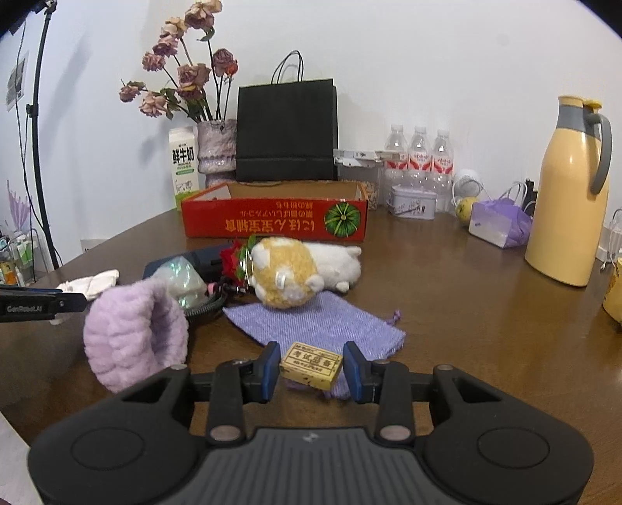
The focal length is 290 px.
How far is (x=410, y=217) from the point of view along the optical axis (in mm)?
640

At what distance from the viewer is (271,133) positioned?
2.131ft

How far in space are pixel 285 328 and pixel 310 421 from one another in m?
0.092

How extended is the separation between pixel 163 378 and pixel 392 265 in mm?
358

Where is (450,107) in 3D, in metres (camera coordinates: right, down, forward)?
(0.373, -0.467, 0.615)

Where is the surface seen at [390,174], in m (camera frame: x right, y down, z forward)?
(0.199, -0.270, 0.686)

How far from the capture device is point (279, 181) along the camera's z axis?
66.3 centimetres

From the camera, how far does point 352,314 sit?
0.865ft

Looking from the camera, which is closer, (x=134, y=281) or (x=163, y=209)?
(x=134, y=281)

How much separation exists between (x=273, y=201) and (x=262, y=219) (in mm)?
37

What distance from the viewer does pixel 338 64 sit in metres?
0.626

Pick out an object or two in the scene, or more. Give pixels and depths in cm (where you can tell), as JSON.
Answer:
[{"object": "lilac knitted pouch", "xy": [319, 323], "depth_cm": 25.5}, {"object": "yellow-and-white plush toy", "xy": [299, 271], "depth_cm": 24.0}, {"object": "tall yellow thermos", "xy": [570, 194]}, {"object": "small yellow box", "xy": [311, 365], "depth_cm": 14.2}, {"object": "red artificial flower", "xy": [232, 260], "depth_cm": 30.9}]

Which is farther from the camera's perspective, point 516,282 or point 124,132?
point 124,132

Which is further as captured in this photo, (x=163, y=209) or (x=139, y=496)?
(x=163, y=209)

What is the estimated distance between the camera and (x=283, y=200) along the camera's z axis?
1.493 ft

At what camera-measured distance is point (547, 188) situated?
0.340 meters

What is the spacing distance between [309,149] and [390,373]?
0.657 meters

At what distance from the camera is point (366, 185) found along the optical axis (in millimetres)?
669
